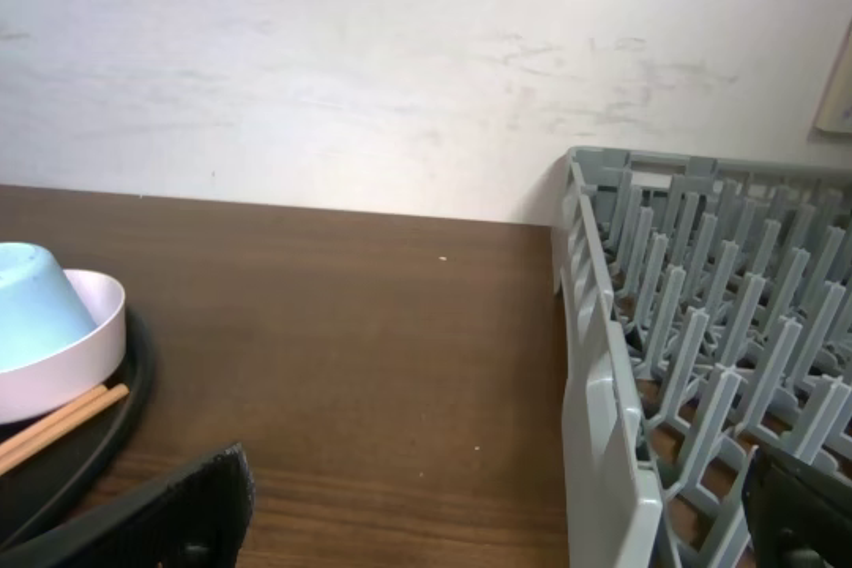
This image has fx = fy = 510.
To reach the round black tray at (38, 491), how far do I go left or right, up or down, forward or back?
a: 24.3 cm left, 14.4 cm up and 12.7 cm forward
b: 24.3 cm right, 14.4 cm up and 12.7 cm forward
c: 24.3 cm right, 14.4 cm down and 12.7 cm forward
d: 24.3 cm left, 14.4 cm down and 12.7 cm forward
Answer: d
